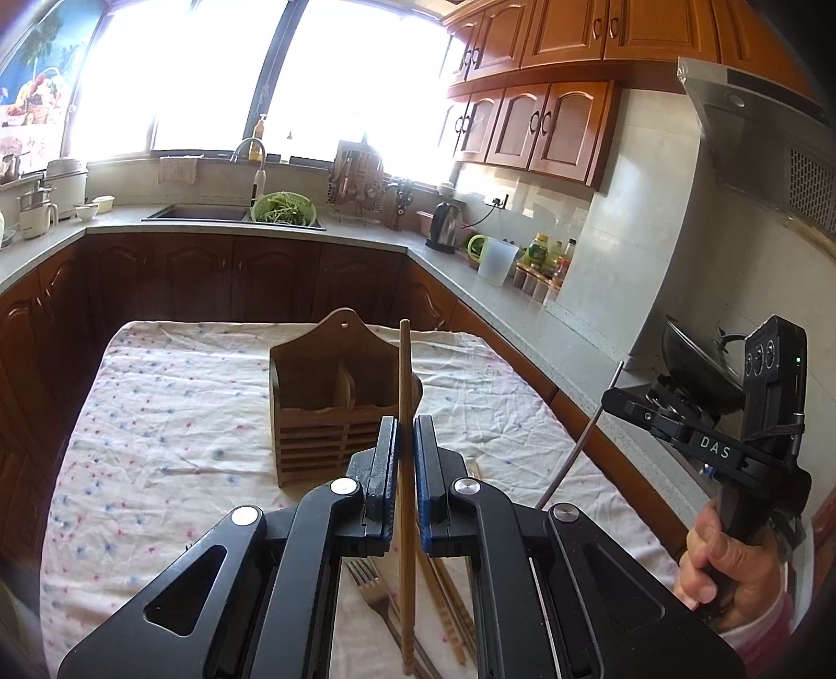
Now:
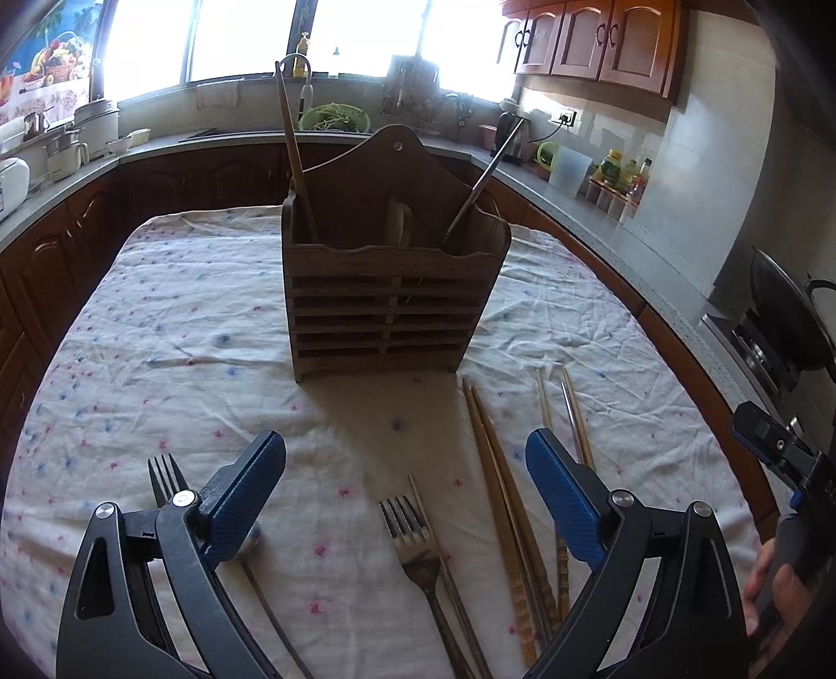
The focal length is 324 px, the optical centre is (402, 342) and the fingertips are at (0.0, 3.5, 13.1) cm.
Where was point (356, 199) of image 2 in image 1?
[315, 364]
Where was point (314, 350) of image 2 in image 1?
[292, 467]
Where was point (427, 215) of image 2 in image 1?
[365, 370]
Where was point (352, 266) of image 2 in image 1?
[318, 421]
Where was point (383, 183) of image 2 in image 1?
[334, 349]
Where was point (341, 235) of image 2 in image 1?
[306, 388]
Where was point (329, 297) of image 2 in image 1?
[303, 437]
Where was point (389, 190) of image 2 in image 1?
[338, 354]
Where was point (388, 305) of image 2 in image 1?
[341, 440]
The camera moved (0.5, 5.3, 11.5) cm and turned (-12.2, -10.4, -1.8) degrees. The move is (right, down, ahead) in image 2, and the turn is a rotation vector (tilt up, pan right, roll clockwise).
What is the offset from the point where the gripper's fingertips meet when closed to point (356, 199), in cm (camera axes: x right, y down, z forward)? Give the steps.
In image 1: (315, 364)
Lens distortion: too large to triangulate
Estimated depth ≈ 21.5 cm
Right of the camera ≈ -3.3 cm
Down from the camera ≈ -10.3 cm
Offset = (right, down, depth) − fingertips = (-3.3, -10.3, 21.5) − (0.0, 3.5, 13.1) = (-3.3, -13.8, 8.4) cm
Would the fingertips close on that exact spot? no
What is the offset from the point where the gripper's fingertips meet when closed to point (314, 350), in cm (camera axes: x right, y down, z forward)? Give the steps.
In image 1: (292, 467)
Lens distortion: too large to triangulate
Estimated depth ≈ 23.1 cm
Right of the camera = (x − centre x) × depth / focal length = (314 − 402) × 23.1 / 324 = -6.3 cm
Down from the camera = (y − centre y) × depth / focal length = (350 − 342) × 23.1 / 324 = 0.6 cm
Offset = (right, down, depth) − fingertips = (-6.3, 0.6, 23.1) − (0.0, 3.5, 13.1) = (-6.3, -2.9, 10.0) cm
Would the fingertips close on that exact spot? no
